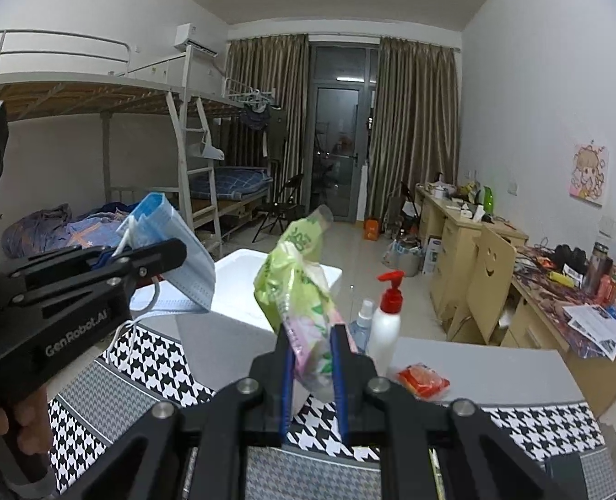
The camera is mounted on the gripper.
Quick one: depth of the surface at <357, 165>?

3.74 meters

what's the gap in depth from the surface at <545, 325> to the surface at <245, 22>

2.54 meters

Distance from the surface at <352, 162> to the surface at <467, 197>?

1.78 meters

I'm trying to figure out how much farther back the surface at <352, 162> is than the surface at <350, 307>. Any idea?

1.77 meters

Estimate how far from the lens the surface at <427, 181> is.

3.40 meters

